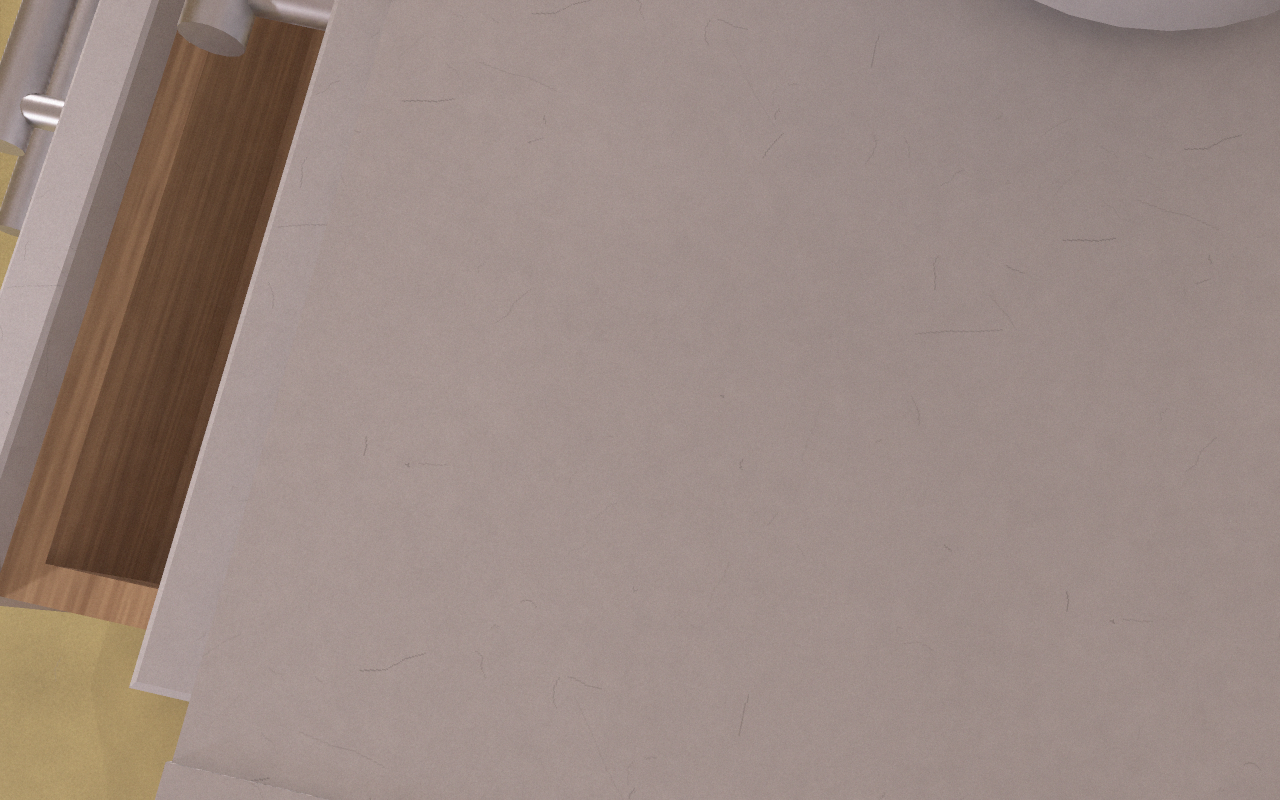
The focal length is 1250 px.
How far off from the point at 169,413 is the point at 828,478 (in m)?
0.197

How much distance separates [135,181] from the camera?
10.38 inches

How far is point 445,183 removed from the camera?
0.151m

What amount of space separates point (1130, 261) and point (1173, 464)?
2.5cm

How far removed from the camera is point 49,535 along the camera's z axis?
24.8cm

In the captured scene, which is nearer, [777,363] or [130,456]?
[777,363]

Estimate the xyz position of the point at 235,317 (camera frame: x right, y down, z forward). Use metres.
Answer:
(-0.101, -0.021, 0.314)

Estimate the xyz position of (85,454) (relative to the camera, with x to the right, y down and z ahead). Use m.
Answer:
(-0.112, 0.011, 0.254)

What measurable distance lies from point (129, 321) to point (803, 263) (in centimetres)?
16.8

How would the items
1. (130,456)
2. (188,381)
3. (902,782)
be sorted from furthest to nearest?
(188,381) → (130,456) → (902,782)

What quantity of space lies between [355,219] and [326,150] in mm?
20

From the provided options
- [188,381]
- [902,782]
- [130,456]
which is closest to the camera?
[902,782]

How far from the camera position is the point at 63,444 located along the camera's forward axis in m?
0.252

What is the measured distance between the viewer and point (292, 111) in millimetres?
325

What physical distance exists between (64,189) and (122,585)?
0.080m

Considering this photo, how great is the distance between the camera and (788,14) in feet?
0.512

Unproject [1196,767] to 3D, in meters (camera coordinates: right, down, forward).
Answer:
(0.061, 0.040, 0.138)

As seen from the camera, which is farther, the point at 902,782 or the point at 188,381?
the point at 188,381

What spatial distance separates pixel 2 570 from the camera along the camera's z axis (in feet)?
0.809

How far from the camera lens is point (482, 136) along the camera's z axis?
0.500 ft

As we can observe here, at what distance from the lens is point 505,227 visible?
150 millimetres

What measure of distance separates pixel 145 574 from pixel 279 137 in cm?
11.4
